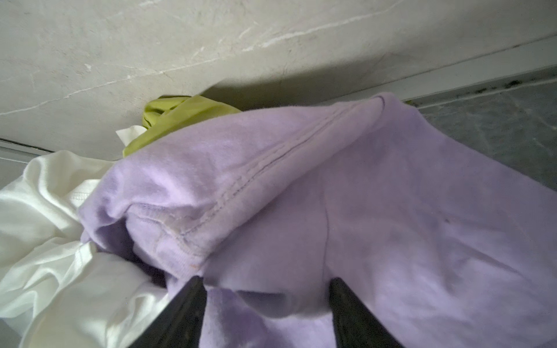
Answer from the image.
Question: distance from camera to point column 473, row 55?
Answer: Its depth is about 15.2 cm.

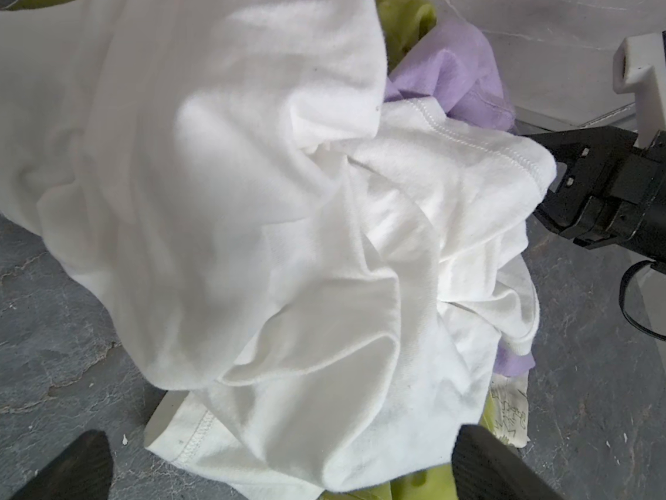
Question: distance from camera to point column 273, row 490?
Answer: Its depth is about 22.5 cm.

